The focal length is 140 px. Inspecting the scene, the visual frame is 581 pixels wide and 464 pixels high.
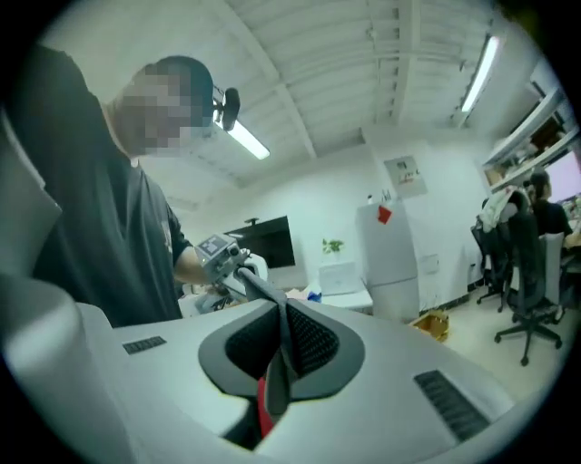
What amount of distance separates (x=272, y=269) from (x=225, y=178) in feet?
6.593

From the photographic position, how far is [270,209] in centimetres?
252.0

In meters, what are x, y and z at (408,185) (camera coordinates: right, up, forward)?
(1.558, 0.595, 1.418)

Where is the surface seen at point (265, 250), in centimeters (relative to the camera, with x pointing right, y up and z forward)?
(-34.3, -29.5, 200.6)

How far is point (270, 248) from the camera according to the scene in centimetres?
197.7

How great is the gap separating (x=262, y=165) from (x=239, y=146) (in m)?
0.653

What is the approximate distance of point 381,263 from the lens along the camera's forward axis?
1214 mm

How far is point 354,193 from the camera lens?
76.39 inches

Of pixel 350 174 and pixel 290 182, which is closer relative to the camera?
pixel 350 174

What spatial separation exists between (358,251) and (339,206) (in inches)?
28.73

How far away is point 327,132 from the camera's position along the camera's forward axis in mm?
1902

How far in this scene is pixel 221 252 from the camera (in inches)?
11.05

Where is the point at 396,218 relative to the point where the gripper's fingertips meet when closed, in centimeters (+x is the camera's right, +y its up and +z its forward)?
(110.2, 17.4, 108.6)

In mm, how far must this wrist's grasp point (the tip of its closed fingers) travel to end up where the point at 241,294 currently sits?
150

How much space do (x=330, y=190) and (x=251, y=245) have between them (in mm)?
1532

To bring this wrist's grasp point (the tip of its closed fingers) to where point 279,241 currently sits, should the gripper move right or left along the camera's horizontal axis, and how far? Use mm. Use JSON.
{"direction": "left", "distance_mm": 130}

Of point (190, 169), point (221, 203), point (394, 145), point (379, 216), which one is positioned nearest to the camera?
point (379, 216)

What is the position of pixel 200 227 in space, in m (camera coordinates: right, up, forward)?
(-2.371, 0.075, 3.321)

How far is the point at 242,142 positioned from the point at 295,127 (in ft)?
2.828

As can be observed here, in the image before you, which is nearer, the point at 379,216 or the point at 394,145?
the point at 379,216

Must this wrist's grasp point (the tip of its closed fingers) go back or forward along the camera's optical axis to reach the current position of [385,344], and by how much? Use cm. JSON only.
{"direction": "back", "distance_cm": 5.6}

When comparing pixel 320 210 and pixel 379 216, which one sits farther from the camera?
pixel 320 210

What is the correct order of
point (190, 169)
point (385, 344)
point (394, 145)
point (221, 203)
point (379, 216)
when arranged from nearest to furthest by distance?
1. point (385, 344)
2. point (379, 216)
3. point (394, 145)
4. point (190, 169)
5. point (221, 203)

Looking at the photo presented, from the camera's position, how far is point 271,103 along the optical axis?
132.6 centimetres

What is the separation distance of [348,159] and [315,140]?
0.639 m

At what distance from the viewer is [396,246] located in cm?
117.1

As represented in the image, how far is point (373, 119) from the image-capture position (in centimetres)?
159.7
